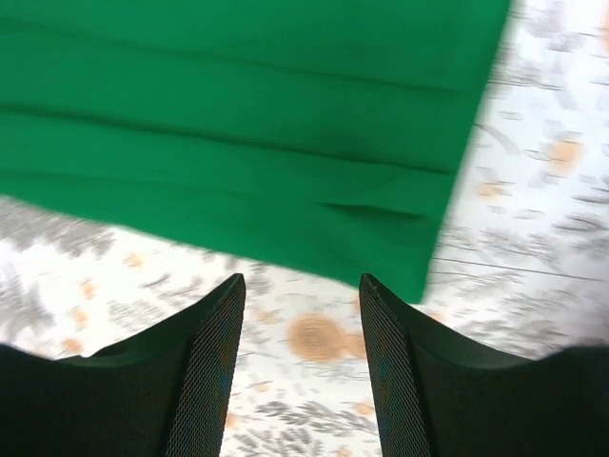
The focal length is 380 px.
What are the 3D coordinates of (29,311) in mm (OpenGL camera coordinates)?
(-254, -73, -341)

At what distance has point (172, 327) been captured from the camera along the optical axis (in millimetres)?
91

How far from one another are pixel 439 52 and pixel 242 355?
0.26 meters

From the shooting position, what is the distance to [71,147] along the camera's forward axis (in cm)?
25.0

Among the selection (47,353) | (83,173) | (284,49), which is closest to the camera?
(284,49)

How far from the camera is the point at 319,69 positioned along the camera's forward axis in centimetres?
20.6

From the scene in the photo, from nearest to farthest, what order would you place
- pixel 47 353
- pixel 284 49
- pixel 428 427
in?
pixel 428 427
pixel 284 49
pixel 47 353

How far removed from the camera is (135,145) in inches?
9.59

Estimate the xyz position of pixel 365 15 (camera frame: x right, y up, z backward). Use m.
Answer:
(0.032, 0.112, -0.191)

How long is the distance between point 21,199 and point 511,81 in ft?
1.12

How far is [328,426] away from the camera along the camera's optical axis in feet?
1.07

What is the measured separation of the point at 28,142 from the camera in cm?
25.4

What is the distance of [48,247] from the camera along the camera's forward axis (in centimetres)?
30.4

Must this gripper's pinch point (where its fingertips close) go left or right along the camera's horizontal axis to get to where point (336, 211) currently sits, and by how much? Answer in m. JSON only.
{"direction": "right", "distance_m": 0.021}

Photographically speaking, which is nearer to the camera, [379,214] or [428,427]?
[428,427]

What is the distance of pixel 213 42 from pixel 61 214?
0.597 feet

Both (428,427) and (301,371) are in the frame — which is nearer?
(428,427)

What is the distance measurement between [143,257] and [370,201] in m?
0.18

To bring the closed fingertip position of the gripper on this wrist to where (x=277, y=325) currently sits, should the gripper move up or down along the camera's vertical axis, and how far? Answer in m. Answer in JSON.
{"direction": "down", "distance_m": 0.052}

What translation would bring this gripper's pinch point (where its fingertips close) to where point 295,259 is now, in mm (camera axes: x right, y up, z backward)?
(-5, 1, -110)

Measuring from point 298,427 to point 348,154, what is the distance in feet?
0.82

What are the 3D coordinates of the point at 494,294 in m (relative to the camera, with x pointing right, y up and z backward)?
(0.124, -0.040, -0.242)

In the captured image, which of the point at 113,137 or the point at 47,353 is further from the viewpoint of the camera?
the point at 47,353

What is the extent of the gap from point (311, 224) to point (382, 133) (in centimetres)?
7.2

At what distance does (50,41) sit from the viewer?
22.3 centimetres

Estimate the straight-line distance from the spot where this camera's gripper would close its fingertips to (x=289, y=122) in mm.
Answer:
111

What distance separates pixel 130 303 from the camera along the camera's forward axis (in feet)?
1.02
